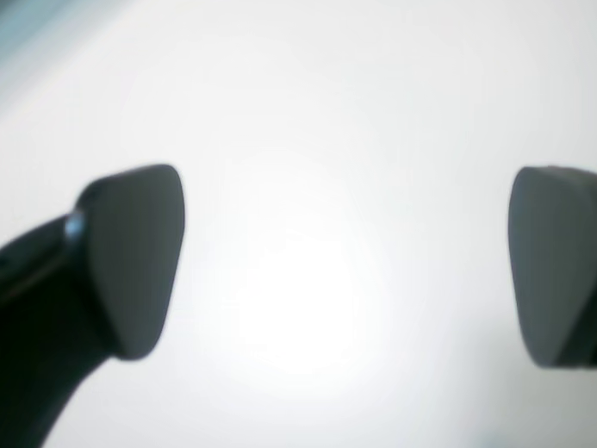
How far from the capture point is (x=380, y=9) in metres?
0.348

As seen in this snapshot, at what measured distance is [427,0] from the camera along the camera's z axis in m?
0.335

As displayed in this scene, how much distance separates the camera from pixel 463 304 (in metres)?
0.249

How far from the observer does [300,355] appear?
0.274 meters

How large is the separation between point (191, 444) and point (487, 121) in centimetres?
26.6

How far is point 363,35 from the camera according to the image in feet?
1.134

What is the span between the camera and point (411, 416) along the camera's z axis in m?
0.239

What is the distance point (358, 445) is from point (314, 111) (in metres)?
0.218

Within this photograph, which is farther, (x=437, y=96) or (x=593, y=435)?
(x=437, y=96)

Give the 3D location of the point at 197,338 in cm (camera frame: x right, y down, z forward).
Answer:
(-6.2, 7.2, 30.4)

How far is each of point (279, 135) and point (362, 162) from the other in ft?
0.222

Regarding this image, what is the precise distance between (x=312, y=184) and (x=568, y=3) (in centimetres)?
20.6

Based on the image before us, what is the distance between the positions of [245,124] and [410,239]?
15.4cm

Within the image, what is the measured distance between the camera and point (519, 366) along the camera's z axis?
0.230 m

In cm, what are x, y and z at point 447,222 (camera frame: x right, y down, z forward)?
(8.9, -0.1, 27.0)

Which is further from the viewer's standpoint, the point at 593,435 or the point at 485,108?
the point at 485,108

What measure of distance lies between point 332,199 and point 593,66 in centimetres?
18.2

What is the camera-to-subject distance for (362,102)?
32.3cm

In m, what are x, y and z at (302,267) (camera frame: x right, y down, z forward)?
(0.004, 0.027, 0.294)

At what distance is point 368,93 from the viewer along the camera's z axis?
324 millimetres
